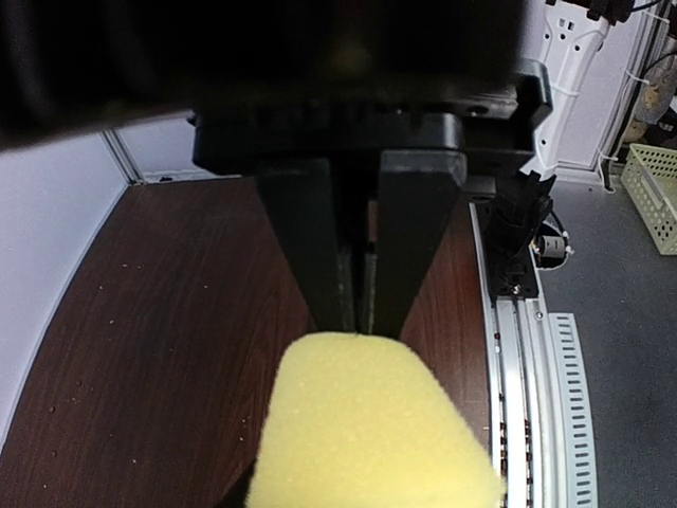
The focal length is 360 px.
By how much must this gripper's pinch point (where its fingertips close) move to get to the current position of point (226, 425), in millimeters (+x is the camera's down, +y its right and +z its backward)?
(134, -141, -276)

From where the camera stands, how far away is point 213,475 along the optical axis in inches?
13.09

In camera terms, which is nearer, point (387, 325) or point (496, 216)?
point (387, 325)

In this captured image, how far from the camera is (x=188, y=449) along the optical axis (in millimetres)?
352

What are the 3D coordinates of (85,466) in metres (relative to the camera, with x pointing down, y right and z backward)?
(0.267, -0.349, -0.332)

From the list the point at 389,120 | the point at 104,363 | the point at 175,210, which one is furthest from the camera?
the point at 175,210

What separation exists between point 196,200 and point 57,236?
29.5cm

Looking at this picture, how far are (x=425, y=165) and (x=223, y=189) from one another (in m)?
0.616

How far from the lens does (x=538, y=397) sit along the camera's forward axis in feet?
1.154

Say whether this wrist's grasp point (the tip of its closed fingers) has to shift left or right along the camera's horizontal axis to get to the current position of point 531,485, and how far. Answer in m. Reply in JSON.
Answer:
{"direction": "right", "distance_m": 0.196}

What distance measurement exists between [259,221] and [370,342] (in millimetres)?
507

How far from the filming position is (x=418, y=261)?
85mm

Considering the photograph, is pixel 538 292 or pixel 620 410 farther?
pixel 538 292

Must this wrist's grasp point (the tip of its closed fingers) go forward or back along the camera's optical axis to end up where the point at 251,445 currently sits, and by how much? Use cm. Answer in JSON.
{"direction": "forward", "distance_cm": 26.2}

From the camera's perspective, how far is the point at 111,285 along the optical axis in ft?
1.691

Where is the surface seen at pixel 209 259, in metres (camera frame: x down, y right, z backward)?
(-0.007, -0.214, -0.526)

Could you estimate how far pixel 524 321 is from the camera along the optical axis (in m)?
0.413

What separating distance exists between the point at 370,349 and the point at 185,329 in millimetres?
441

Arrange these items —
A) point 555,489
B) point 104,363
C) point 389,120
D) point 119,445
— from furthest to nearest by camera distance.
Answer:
point 104,363 > point 119,445 > point 555,489 > point 389,120

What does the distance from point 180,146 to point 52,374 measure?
1.659ft

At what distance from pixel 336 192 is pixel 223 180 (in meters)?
0.623

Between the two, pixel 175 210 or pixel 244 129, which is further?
pixel 175 210

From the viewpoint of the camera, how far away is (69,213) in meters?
0.552

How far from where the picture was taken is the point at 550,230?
487mm

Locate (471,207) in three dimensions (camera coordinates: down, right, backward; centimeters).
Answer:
(-9.0, 19.7, -54.3)

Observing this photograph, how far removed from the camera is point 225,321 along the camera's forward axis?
456 mm

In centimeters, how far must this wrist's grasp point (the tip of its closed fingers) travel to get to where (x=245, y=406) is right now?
33.4
